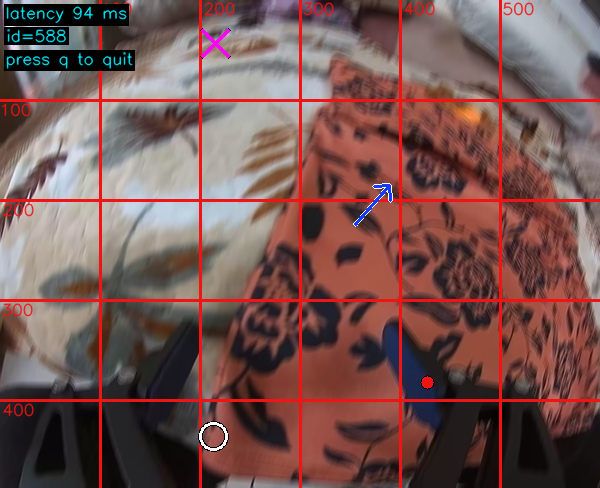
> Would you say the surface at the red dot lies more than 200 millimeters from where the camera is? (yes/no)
no
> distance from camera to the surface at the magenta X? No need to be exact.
approx. 359 millimeters
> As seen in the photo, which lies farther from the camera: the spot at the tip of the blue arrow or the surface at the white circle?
the spot at the tip of the blue arrow
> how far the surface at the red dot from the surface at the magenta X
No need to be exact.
approx. 555 millimeters
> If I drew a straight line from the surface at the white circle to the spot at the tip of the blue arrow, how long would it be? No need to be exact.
approx. 211 millimeters
